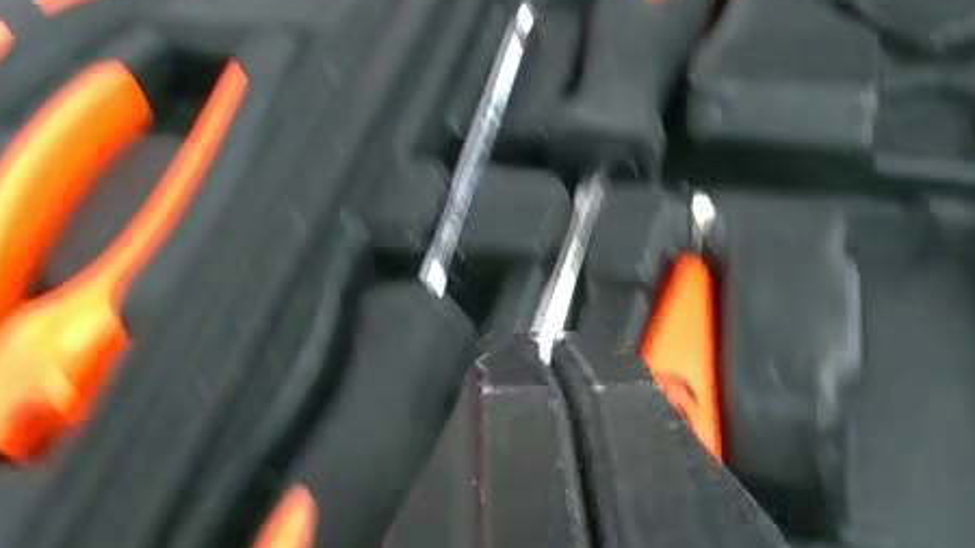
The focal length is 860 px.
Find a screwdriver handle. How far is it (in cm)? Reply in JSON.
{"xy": [655, 1], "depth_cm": 17.1}
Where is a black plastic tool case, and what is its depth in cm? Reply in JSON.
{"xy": [919, 111], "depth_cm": 15.4}
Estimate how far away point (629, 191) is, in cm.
14.1
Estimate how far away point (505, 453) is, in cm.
6.8
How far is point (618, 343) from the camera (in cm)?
9.8
